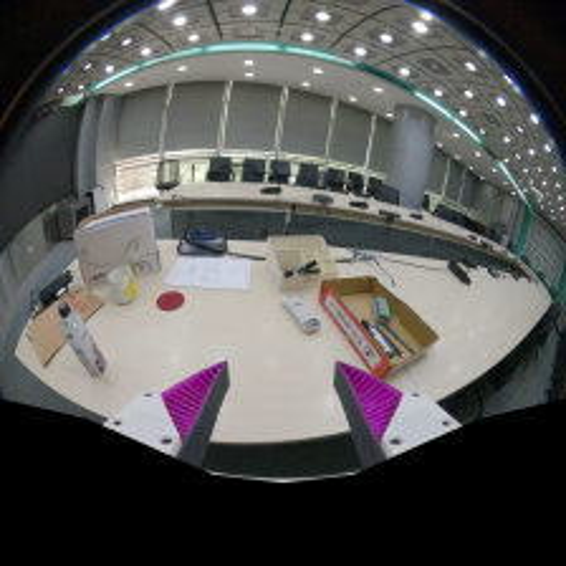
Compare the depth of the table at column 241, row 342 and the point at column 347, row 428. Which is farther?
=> The table at column 241, row 342
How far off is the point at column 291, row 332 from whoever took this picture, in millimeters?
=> 566 millimeters
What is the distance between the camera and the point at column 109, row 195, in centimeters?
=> 345.6 centimeters
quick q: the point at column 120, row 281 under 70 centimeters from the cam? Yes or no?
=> Yes
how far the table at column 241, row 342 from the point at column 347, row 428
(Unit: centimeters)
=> 31.5 centimeters
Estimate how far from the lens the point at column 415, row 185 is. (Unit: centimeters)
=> 362.7 centimeters
